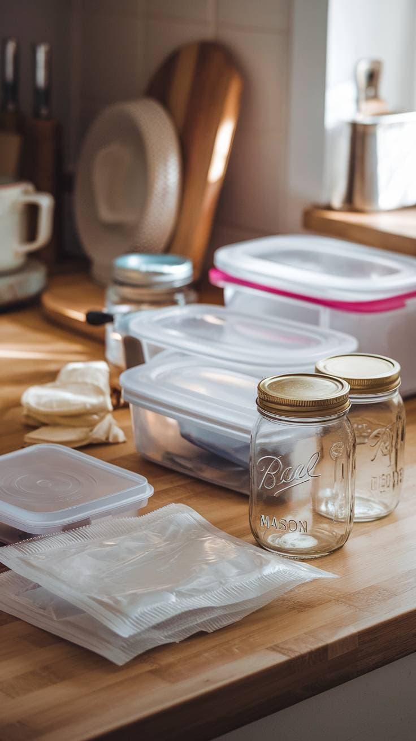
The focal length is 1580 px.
> what is distance between the small glass jar at (302, 465) and the white plate at (126, 182)
1: 1.11 meters
2: 0.78 meters
2
> How far back from the lens is the small glass jar at (302, 465)?
1: 1.27 meters
2: 4.64 meters
3: 8.87 meters
4: 2.43 meters
1
> Check: the white plate at (126, 182) nearer than 4 meters to camera?
1: No
2: Yes
2
> What's the distance to the clear plastic food container at (237, 339) from the camera position?
1: 1.49 meters
2: 2.98 meters
1
> Find the depth of the spot at (273, 483).
1: 1.27 meters
2: 0.65 meters
1
> For this image, determine the depth of the spot at (414, 3).
1: 1.87 meters
2: 3.56 meters
1
> Distance of the clear plastic food container at (237, 339) relative to the spot at (52, 457)?
1: 0.15 meters
2: 0.34 meters
3: 0.10 meters
4: 0.23 meters
4
> The spot at (225, 121) or the spot at (52, 457): which one is farther away from the camera?
1: the spot at (52, 457)
2: the spot at (225, 121)
2
